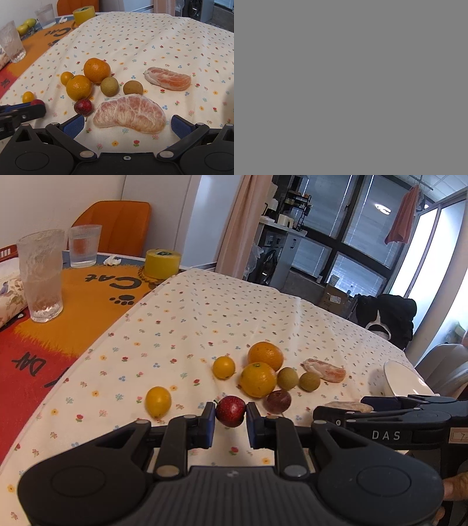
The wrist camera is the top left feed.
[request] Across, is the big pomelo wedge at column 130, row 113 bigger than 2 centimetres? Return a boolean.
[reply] true
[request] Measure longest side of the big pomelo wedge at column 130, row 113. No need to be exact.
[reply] 9 centimetres
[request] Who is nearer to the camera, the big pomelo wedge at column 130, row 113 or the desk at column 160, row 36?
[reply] the big pomelo wedge
